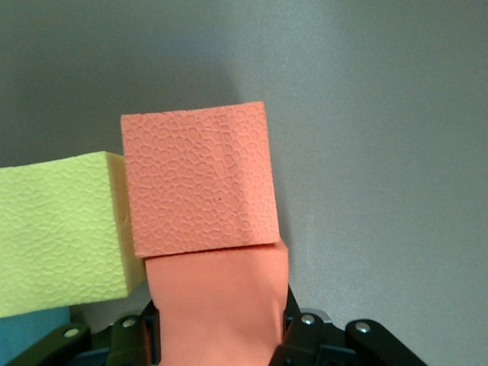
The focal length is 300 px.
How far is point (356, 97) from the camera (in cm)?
18.4
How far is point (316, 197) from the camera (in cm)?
18.2
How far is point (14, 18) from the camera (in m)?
0.184
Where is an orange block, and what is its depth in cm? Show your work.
Location: (199, 164)
Opposite edges: (128, 186), (271, 171)
Size in pixels = √((271 - 128)² + (186 - 171)²) = 144 px
Actual size ≈ 5.8 cm
Distance = focal length × actual size / size in pixels = 300 × 5.8 / 144 = 12.1 cm
